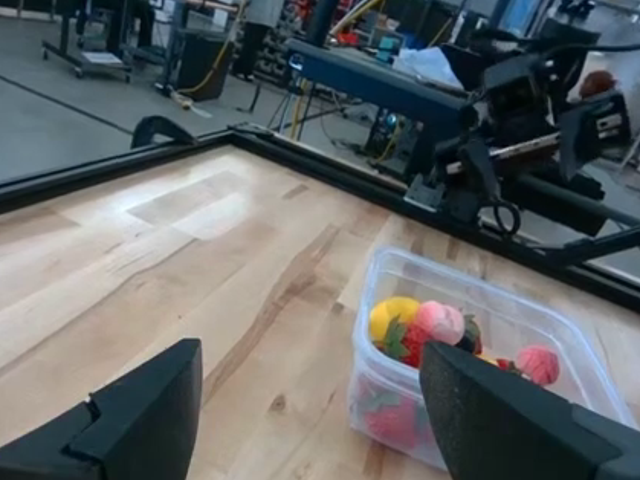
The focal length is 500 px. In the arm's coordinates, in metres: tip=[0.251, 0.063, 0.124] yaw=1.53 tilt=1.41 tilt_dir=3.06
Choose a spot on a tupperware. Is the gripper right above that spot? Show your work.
Tupperware: at (384, 402)
Spot straight below the gripper: below the picture
Error right in the picture ≈ 0.094 m
Error up in the picture ≈ 0.132 m
Picture right, in the arm's axes = (cos(yaw), sin(yaw)) = (cos(1.53), sin(1.53)) = (0.041, 0.999)
Picture up, in the arm's axes = (-sin(yaw), cos(yaw)) = (-0.999, 0.041)
Move = error right × picture right + error up × picture up = 0.094 × (0.041, 0.999) + 0.132 × (-0.999, 0.041) = (-0.128, 0.099) m
Target = tip + move = (0.251, 0.063) + (-0.128, 0.099) = (0.123, 0.162) m
Length of the move = √((-0.128)² + 0.099²) = 0.162 m
Lined up (within 0.02 m)? 0.162 ≥ 0.02, so no
